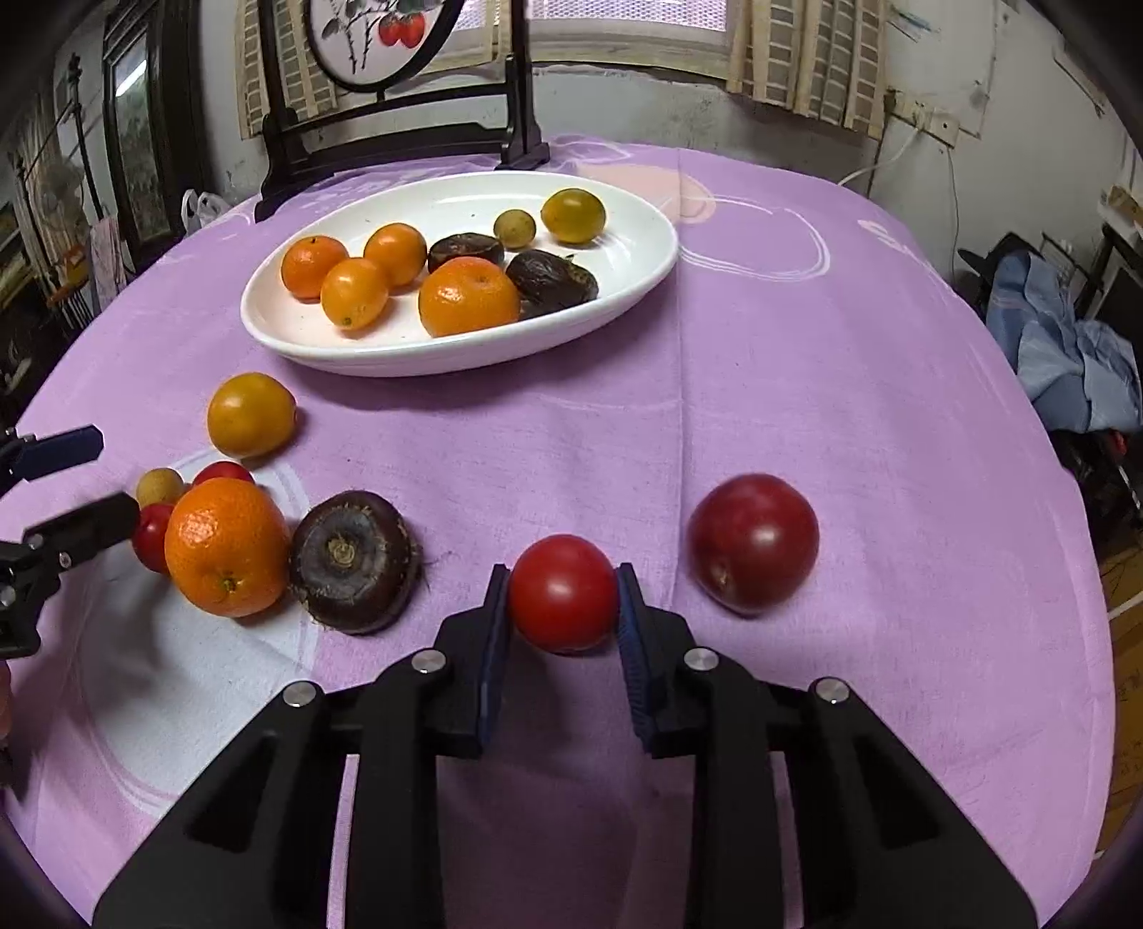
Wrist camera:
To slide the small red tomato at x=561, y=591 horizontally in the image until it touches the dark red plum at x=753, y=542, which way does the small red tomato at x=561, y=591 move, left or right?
Right.
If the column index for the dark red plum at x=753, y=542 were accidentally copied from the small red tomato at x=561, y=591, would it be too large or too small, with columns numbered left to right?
Too small.
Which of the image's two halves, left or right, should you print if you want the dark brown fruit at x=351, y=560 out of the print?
Right.
